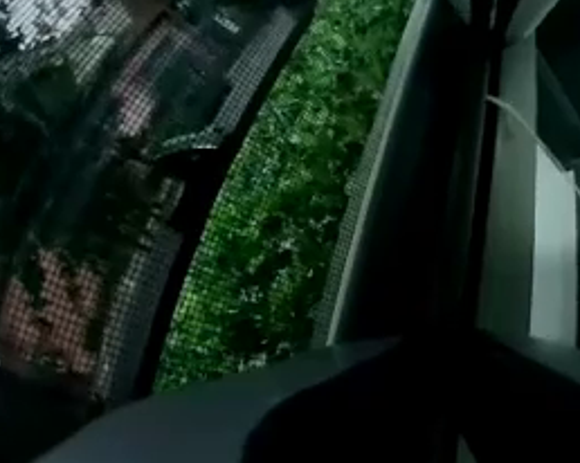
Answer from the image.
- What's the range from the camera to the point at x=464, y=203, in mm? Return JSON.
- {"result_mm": 114}
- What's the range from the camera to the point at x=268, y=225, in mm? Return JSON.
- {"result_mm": 609}
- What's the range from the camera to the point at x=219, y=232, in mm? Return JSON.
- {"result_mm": 743}
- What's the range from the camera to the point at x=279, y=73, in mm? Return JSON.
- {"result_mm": 466}
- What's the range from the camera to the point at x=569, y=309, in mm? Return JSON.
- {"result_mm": 547}
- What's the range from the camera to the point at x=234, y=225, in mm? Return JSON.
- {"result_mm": 698}
